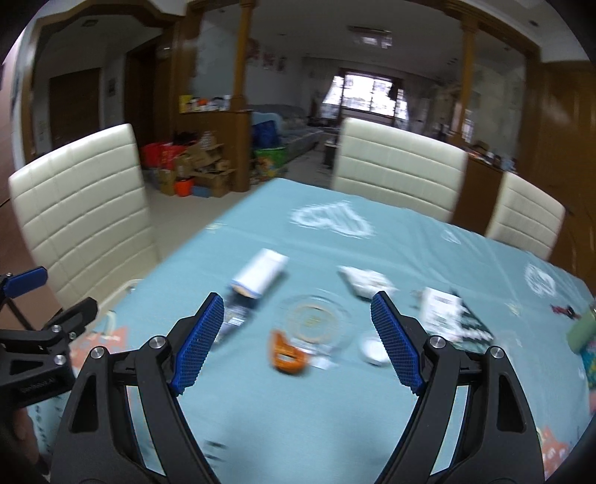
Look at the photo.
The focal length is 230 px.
Q1. Please tell me the depth of the teal tablecloth @ 298,402 as seen from the camera.
1) 0.11 meters
2) 0.28 meters
3) 0.17 meters
4) 0.07 meters
A1. 3) 0.17 meters

Q2. How far from the camera would you say the spot at 201,98 is?
1) 0.91 meters
2) 2.08 meters
3) 0.60 meters
4) 1.38 meters
A2. 2) 2.08 meters

Q3. I want to know how far the spot at 440,112 is from the camera.
1) 6.43 meters
2) 23.45 meters
3) 3.37 meters
4) 12.28 meters
A3. 3) 3.37 meters

Q4. Camera distance of the silver blister pack @ 235,317?
1) 0.14 meters
2) 0.25 meters
A4. 2) 0.25 meters

Q5. Tell me how far into the scene the spot at 316,127 sits, measured from the camera.
1) 2.24 meters
2) 4.72 meters
A5. 2) 4.72 meters

Q6. What is the distance between the printed box @ 447,313 and the crumpled tissue @ 365,281, measured point to point?
1) 0.18 meters
2) 0.12 meters
3) 0.05 meters
4) 0.08 meters
A6. 2) 0.12 meters

